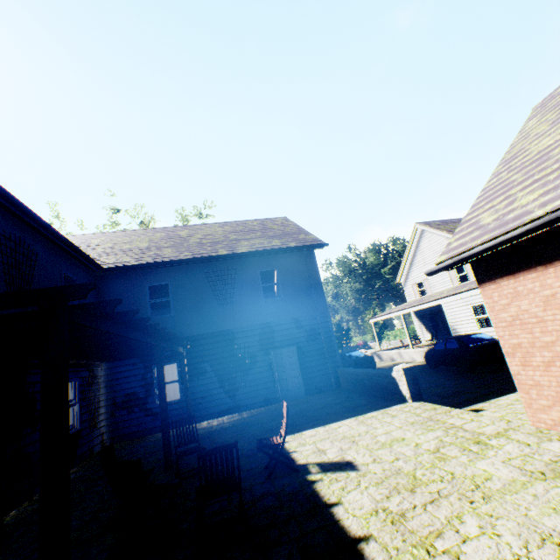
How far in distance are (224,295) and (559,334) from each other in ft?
36.0

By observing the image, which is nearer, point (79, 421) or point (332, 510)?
point (332, 510)

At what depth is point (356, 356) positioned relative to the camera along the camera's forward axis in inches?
754

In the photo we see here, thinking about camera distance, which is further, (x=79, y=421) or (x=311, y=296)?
(x=311, y=296)

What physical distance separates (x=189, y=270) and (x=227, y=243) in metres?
2.74

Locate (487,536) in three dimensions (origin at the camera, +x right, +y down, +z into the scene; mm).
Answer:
(2040, 2520, 2748)

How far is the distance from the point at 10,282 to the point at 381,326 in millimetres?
42262

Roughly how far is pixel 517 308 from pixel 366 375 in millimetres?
6374

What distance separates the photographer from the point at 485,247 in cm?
490

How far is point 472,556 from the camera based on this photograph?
101 inches

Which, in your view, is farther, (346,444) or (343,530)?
(346,444)

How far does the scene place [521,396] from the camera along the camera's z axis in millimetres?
5074

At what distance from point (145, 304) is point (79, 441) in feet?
17.2

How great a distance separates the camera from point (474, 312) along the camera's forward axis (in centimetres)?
1722

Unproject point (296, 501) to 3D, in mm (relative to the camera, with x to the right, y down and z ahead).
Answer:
(235, 3224, 4070)

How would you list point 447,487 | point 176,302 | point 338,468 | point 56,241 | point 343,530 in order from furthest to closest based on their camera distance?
point 176,302
point 56,241
point 338,468
point 447,487
point 343,530

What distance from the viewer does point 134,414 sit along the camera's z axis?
11.0 m

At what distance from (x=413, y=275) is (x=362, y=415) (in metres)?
24.4

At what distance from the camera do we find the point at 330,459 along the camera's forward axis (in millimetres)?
5270

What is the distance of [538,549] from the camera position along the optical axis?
2.50 metres

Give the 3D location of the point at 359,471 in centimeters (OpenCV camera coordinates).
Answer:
(130, 314, 461)

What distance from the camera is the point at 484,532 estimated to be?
111 inches

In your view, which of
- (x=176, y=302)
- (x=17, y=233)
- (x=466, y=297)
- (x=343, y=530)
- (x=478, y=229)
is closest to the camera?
(x=343, y=530)
